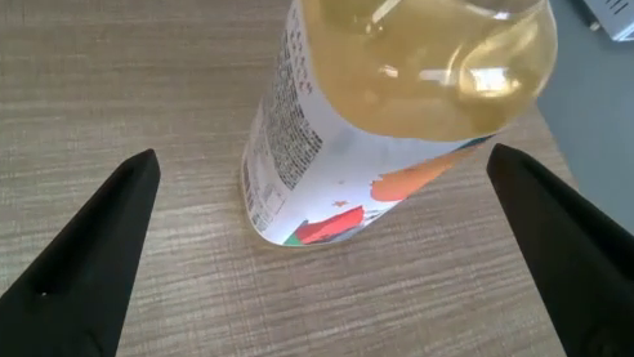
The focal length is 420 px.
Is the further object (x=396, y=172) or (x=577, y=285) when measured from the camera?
(x=396, y=172)

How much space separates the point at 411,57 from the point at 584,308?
59mm

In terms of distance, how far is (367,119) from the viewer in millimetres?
100

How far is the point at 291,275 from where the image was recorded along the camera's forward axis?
0.205 metres

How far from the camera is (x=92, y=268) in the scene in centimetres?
7.6

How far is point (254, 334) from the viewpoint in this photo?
0.189 metres

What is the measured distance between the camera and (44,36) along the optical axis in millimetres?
212

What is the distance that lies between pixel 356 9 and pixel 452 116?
32 mm

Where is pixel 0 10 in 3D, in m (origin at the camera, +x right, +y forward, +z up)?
(-0.166, 0.210, 0.088)

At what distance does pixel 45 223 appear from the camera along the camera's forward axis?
0.588 feet

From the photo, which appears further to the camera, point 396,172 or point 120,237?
point 396,172

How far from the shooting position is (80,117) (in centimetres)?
20.2

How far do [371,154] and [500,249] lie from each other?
0.172m

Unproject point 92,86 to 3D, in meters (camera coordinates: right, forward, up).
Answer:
(-0.116, 0.210, 0.047)

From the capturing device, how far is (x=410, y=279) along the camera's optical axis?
224mm

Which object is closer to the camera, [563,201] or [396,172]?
[563,201]

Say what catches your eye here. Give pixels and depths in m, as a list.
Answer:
- oil bottle (394, 120): 0.099 m

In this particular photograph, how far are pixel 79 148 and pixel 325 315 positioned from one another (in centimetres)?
14.3
